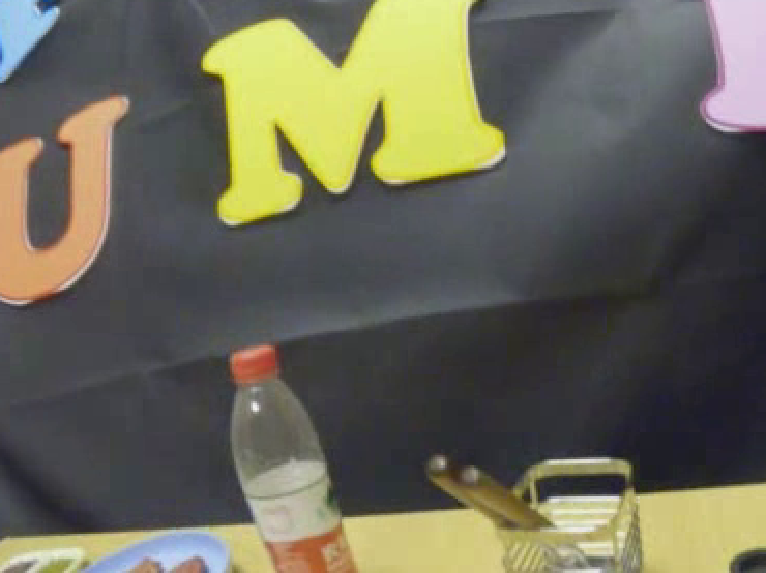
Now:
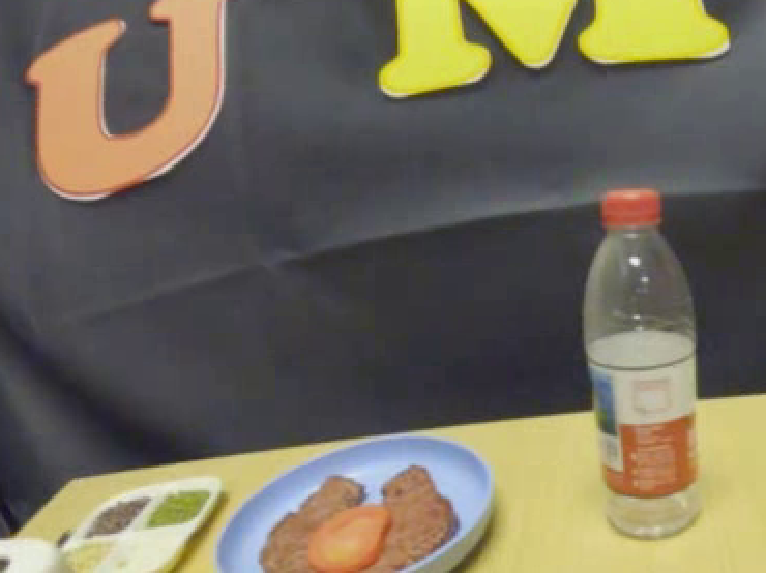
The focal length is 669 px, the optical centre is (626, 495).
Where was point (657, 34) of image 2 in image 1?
[438, 149]
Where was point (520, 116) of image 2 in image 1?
[329, 238]
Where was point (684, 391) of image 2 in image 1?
[309, 515]
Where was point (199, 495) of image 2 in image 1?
[67, 562]
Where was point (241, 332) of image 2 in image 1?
[125, 426]
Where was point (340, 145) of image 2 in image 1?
[194, 267]
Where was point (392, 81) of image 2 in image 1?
[227, 211]
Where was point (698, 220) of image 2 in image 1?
[473, 334]
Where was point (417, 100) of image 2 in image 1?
[247, 227]
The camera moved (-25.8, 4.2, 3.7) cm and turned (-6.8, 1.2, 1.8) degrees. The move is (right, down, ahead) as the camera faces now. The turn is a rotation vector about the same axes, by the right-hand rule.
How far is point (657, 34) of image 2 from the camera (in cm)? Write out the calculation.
Match in image 1: (438, 149)
Lens distortion: too large to triangulate
Depth: about 51.1 cm
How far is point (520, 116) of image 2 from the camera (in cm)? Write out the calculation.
Match in image 1: (329, 238)
Lens distortion: too large to triangulate
Depth: about 55.6 cm
